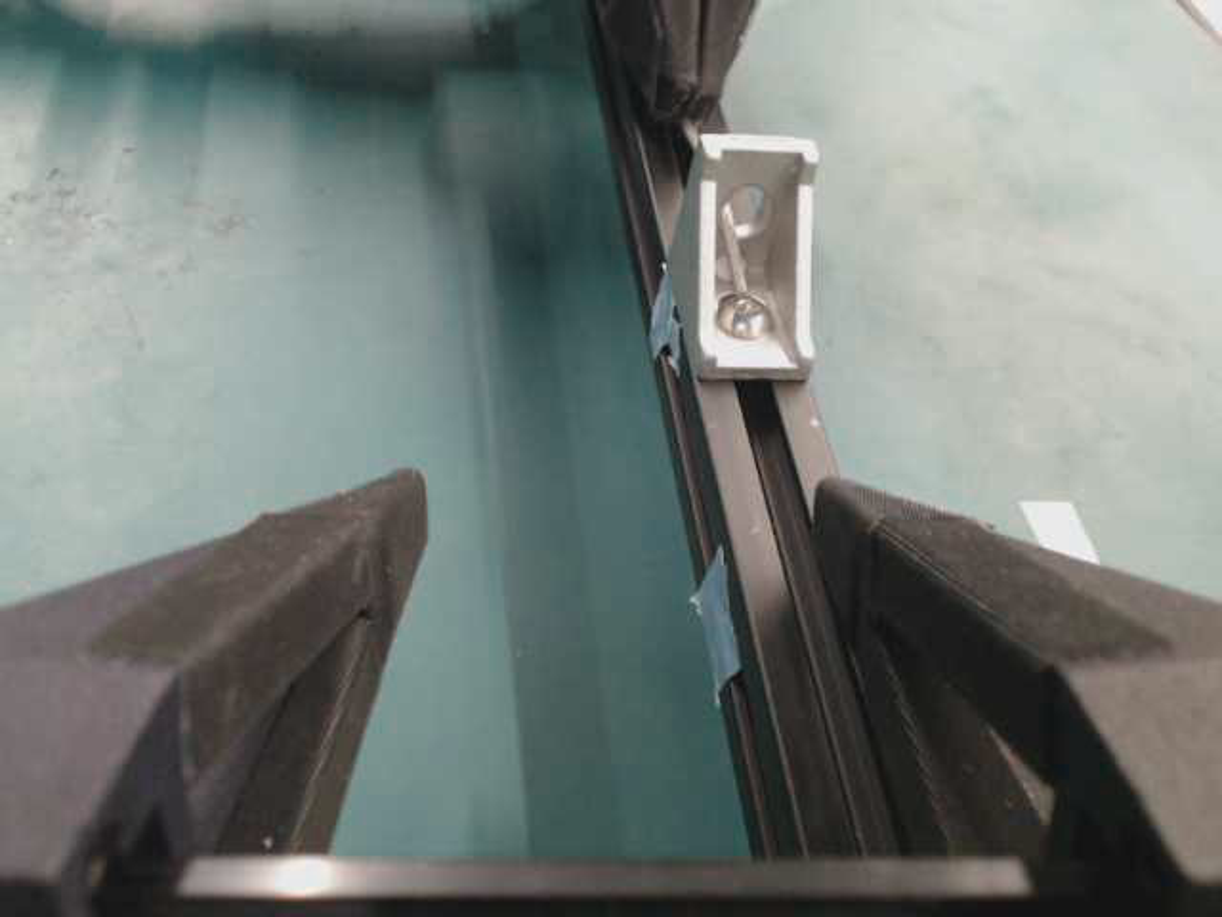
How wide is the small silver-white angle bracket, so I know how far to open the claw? 0.9 in
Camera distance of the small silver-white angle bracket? 8.0 in
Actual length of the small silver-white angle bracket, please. 1.5 in
